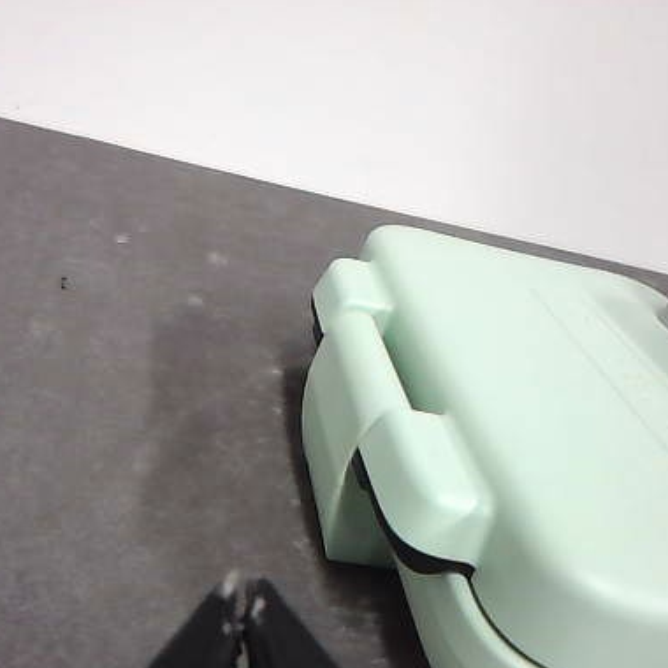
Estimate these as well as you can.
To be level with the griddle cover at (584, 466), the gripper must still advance 0.117 meters.
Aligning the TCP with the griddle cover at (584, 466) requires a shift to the right.
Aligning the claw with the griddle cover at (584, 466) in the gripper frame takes 0.102 meters right and 0.028 meters down.
